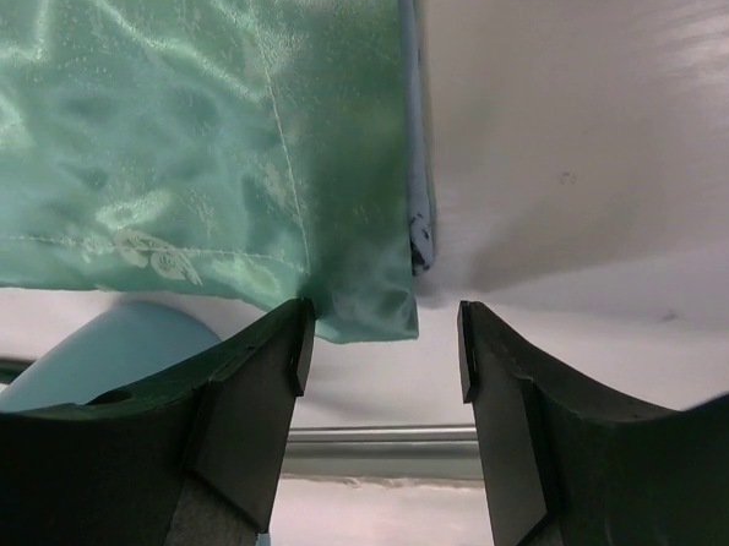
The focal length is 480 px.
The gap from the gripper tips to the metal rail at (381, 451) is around 5.3 inches.
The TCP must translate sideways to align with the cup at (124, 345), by 3.8 inches left.
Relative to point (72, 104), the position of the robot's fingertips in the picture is lower.
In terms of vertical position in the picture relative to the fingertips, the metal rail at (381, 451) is further down.
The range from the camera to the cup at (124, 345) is 7.0 inches.
